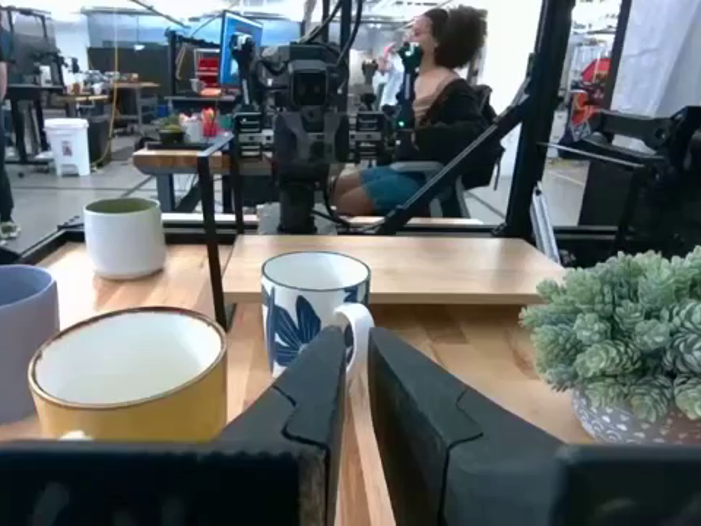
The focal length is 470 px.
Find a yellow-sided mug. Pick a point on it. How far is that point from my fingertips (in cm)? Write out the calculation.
Where the fingertips would meet: pixel (360, 350), depth ≈ 11.0 cm
Yellow-sided mug: pixel (127, 373), depth ≈ 25.0 cm
Ahead = object depth − fingertip depth = 25.0 − 11.0 = 14.0 cm
Right of the fingertips ≈ -11.1 cm
Down from the fingertips ≈ 3.7 cm
Straight-line distance = √(ahead² + right² + down²) = √(14.0² + (-11.1)² + 3.7²) = 18.2 cm
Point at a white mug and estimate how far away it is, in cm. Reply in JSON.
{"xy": [332, 271], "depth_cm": 40.5}
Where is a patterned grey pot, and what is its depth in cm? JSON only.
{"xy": [614, 425], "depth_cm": 32.5}
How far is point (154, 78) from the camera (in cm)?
478.5
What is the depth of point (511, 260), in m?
0.590
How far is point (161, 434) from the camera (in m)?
0.206
